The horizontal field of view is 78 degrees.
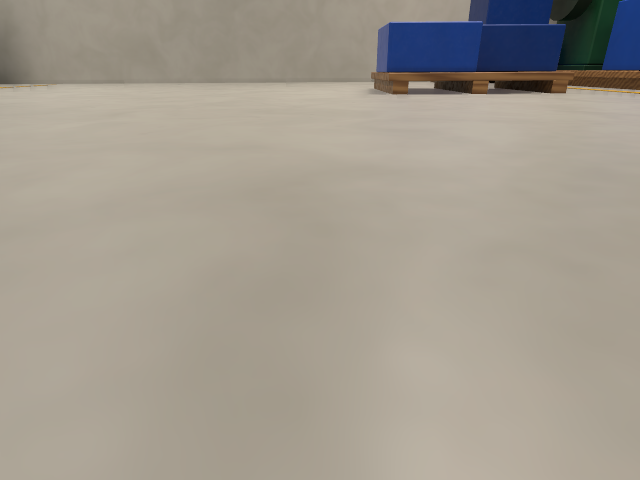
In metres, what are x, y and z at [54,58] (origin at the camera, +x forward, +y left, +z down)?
(5.066, 3.392, -2.319)

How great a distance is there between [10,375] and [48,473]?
0.081 meters

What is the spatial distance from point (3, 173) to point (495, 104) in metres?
1.851

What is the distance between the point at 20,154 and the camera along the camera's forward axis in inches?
31.08

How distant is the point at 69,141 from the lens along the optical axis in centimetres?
93.2

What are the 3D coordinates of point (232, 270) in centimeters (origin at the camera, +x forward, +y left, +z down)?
(32.7, 7.2, 2.5)

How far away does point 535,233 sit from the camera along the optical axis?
1.302ft

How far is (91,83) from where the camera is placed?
5.187 metres

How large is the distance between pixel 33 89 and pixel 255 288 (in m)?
4.430

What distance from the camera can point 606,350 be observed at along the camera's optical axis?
0.232 m

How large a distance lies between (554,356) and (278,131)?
3.095 feet

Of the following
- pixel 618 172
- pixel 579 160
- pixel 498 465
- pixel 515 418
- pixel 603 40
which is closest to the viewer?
pixel 498 465

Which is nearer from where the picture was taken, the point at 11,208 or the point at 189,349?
the point at 189,349

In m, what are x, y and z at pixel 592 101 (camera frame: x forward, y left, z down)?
(1.962, -1.349, -0.685)

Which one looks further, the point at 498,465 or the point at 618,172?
the point at 618,172

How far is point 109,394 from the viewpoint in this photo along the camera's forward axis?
0.203 metres

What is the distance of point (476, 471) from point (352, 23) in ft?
18.213

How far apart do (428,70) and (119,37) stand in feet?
13.920

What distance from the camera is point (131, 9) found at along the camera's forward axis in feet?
15.948

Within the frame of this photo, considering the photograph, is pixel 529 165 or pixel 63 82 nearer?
pixel 529 165

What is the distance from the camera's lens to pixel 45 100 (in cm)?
224.7

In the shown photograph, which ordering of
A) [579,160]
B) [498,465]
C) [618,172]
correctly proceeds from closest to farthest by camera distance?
[498,465], [618,172], [579,160]

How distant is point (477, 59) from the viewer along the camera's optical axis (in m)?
2.611
